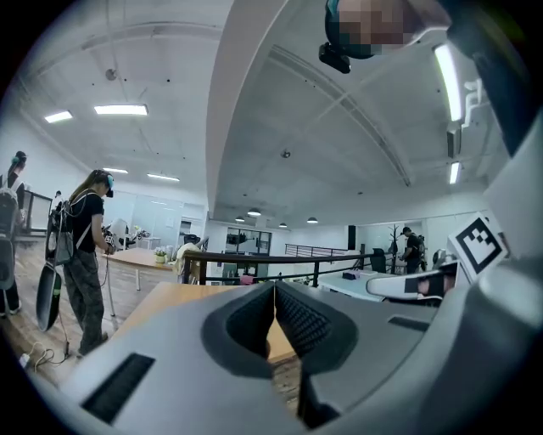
> Now determine: the spot at (187, 132) or the spot at (321, 284), which is farther from the camera?
Of the spot at (187, 132) and the spot at (321, 284), the more distant from the viewpoint is the spot at (187, 132).
> For this image, determine the depth of the spot at (381, 193). In feet, please.
The depth of the spot at (381, 193) is 12.7 ft.
> Work out how far the spot at (327, 183) is from the camera's viewpoint. In feet, please.
The spot at (327, 183) is at a depth of 14.2 ft.
> Estimate the distance between the camera and the spot at (198, 136). In feet, please.
Seen from the camera, the spot at (198, 136) lies at a depth of 9.4 ft.
> How distant is the spot at (321, 284) from the spot at (198, 136) in feet?
The distance separating the spot at (198, 136) and the spot at (321, 284) is roughly 14.0 ft.
> Estimate the distance between the camera and the spot at (299, 175). In feet, please.
The estimated depth of the spot at (299, 175) from the camera is 13.3 ft.
